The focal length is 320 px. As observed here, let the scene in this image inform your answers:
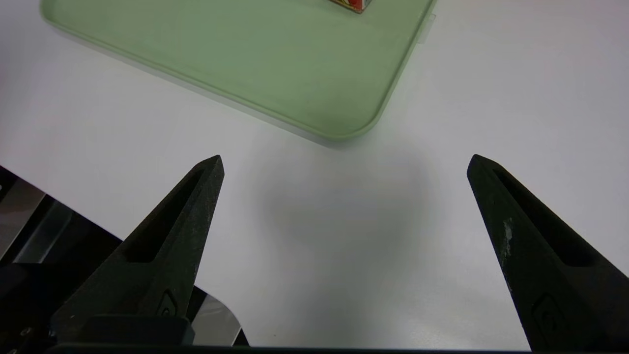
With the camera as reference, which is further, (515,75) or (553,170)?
(515,75)

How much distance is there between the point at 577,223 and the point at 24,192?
0.581 meters

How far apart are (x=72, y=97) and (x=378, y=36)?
0.967 feet

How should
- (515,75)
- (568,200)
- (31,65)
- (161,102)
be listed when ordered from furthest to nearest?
(31,65) → (161,102) → (515,75) → (568,200)

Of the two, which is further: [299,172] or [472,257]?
[299,172]

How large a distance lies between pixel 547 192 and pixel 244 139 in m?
0.228

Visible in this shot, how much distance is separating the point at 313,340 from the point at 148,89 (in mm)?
260

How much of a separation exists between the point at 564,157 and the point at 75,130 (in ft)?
1.339

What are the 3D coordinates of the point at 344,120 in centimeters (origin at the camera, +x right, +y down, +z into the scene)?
(2.1, -4.7, 25.3)

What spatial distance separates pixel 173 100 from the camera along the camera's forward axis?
28.7 centimetres

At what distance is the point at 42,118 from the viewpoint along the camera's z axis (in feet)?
1.005

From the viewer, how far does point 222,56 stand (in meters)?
0.287

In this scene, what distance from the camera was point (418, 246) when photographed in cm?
22.2

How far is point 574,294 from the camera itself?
0.210 ft

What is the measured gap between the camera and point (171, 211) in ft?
0.298

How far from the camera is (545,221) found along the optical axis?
0.271 ft

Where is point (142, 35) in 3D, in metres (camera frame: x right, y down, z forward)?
(-0.171, -0.140, 0.309)

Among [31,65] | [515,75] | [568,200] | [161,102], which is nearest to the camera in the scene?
[568,200]

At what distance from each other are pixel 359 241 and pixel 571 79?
0.649ft

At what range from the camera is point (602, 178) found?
0.703 ft

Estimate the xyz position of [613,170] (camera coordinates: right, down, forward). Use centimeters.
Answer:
(20.1, -0.6, 21.4)

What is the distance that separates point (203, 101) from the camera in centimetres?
28.1
